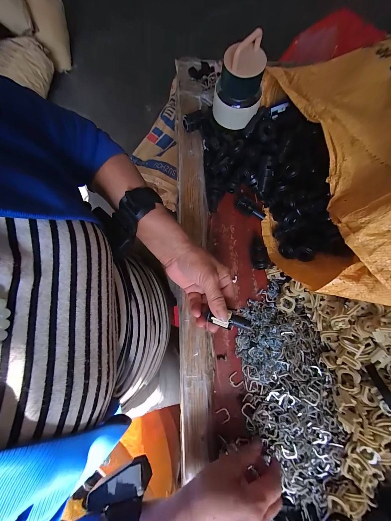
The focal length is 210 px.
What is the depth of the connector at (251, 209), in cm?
35.7
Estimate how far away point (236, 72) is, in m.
0.287
